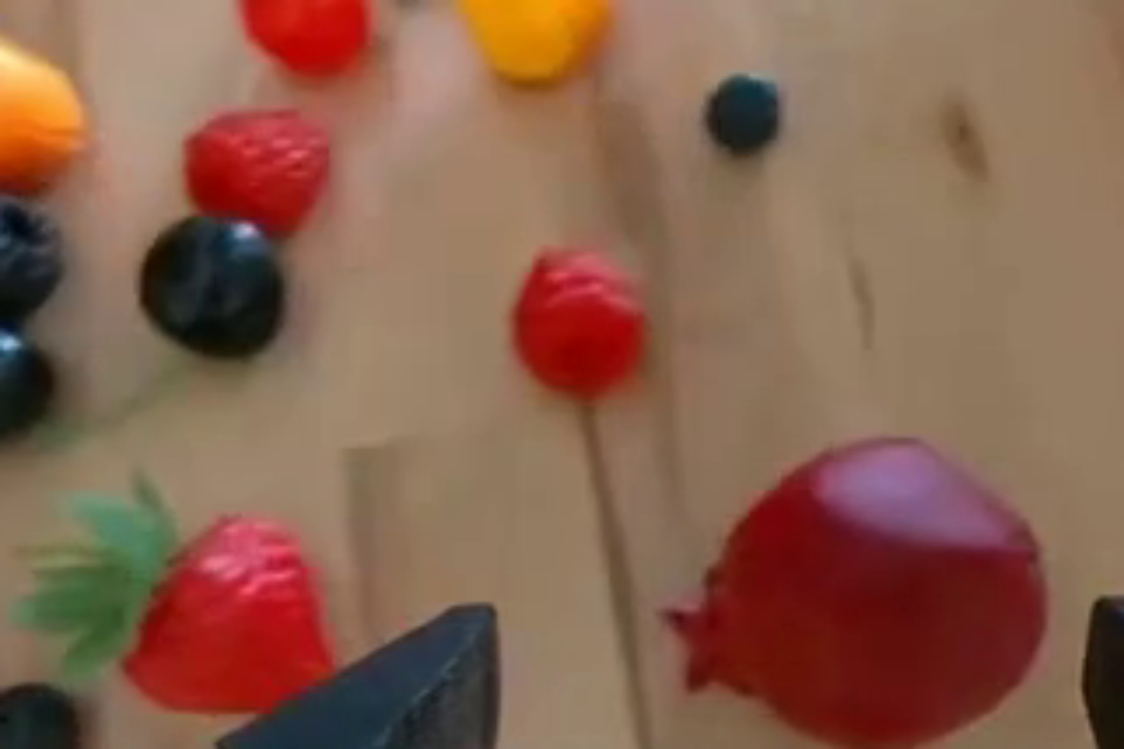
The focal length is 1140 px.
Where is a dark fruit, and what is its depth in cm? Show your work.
Location: (211, 281)
Edges: (141, 285), (281, 285)
Apparent size = 281 − 141 = 140 px
Actual size ≈ 2.4 cm
Depth = focal length × actual size / apparent size = 1140 × 2.4 / 140 = 19.5 cm
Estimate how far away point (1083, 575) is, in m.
0.200
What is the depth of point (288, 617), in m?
0.179
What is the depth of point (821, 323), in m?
0.214
